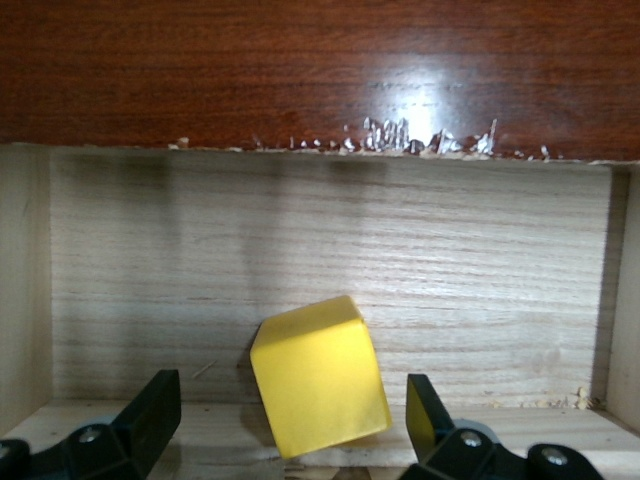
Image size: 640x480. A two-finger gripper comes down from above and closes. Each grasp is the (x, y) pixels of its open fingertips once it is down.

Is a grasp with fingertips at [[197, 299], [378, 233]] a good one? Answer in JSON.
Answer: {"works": false, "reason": "misses"}

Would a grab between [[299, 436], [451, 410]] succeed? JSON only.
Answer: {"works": false, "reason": "finger_hits_object"}

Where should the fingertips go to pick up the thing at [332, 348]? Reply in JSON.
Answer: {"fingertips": [[247, 384], [391, 340]]}

